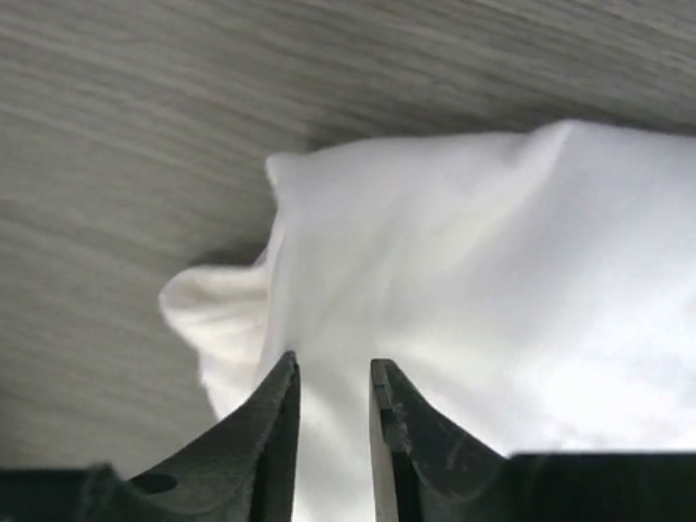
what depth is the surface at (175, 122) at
Around 16.5 centimetres.
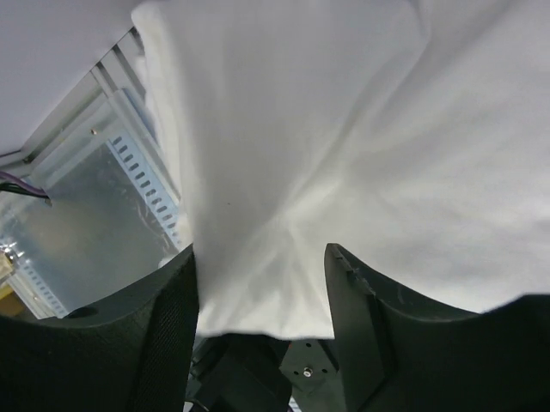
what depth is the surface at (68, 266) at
Around 51.1 centimetres.
